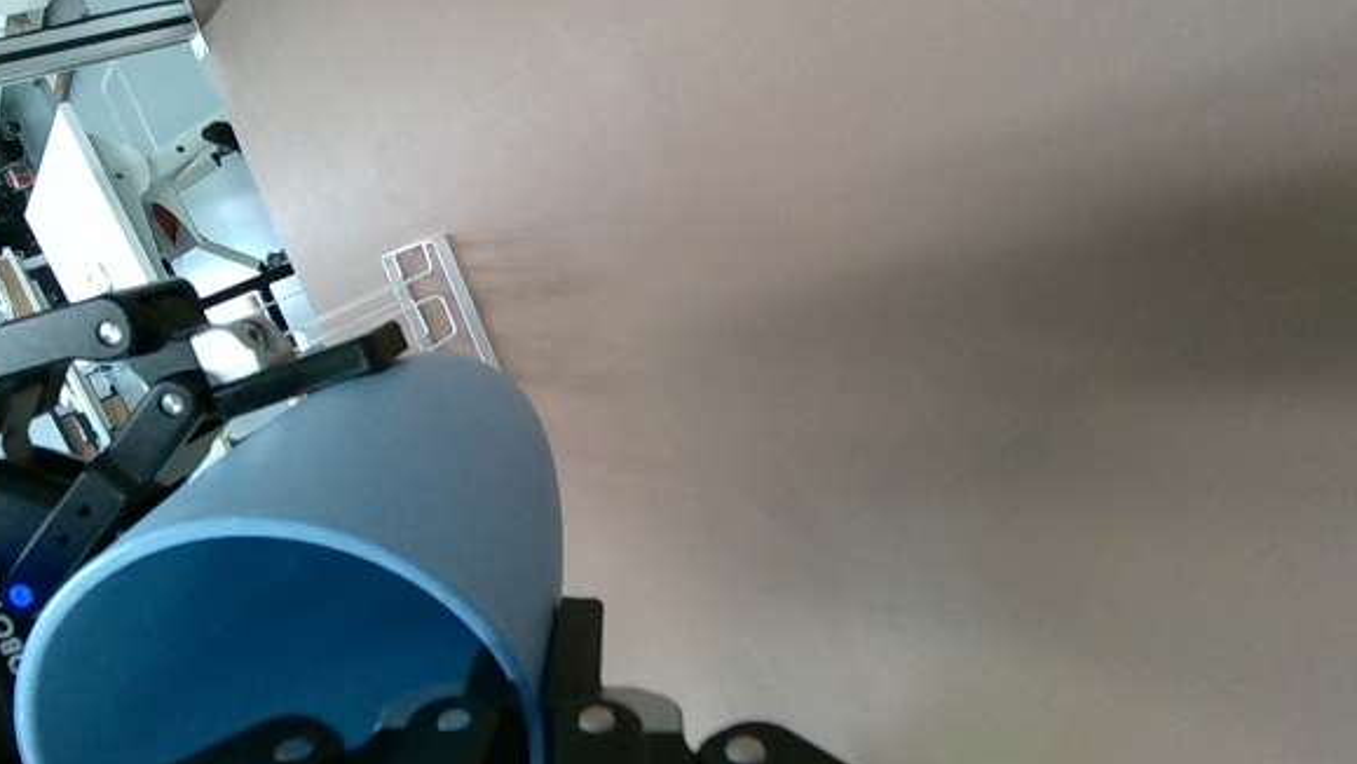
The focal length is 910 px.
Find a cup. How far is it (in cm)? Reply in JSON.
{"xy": [333, 575], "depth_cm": 20.1}
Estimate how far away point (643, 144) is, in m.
0.601
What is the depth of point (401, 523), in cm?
13.0
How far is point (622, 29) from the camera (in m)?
0.573
